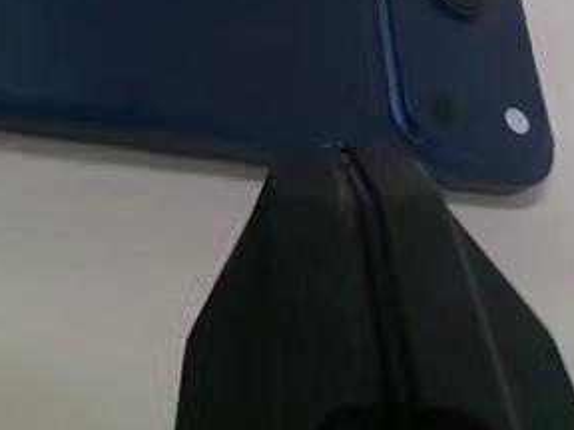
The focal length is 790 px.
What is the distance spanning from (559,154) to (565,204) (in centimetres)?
1.2

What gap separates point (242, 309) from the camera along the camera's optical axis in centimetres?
6.8

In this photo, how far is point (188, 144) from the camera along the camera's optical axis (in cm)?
13.2

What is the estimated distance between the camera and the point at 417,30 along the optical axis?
16.1 centimetres

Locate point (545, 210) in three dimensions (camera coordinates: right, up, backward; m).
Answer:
(0.053, 0.001, -0.165)

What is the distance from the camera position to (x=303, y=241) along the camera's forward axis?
0.232 feet

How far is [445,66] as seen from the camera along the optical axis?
0.530 feet

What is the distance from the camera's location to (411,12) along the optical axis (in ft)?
0.530

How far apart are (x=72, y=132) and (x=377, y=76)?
6.1cm

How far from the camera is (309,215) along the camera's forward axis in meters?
0.073

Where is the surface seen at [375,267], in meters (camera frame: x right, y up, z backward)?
(0.008, -0.004, -0.069)

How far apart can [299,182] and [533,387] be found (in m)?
0.028

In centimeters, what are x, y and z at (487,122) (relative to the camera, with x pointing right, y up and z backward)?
(4.1, 1.9, -16.3)

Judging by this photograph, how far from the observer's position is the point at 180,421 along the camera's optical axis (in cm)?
6.3

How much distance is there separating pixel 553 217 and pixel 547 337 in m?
0.101

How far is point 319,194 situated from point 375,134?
75 mm

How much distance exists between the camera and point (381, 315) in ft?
0.214
